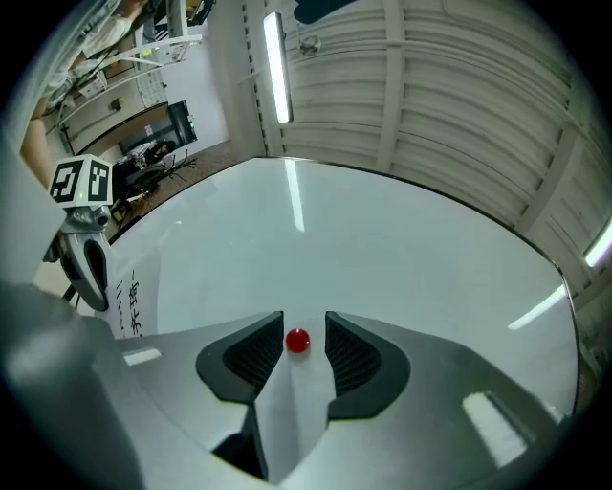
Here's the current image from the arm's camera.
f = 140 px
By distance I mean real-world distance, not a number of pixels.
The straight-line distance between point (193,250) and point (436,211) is 402 millimeters.
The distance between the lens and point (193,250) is 185 millimeters.
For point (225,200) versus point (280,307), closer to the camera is point (280,307).
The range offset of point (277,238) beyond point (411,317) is 83 millimeters.
